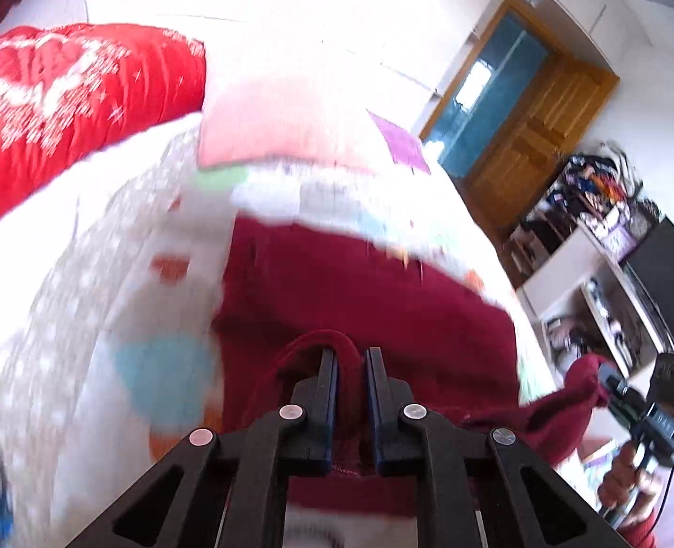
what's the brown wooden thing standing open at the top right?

a door

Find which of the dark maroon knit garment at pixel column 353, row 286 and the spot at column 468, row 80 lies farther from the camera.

The spot at column 468, row 80.

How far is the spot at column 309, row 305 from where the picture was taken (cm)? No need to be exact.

28 cm.

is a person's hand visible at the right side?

Yes, a hand is holding a device at the lower right.

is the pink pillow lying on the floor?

No, it's on the bed.

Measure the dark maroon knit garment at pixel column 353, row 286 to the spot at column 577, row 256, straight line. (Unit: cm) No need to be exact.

164 cm.

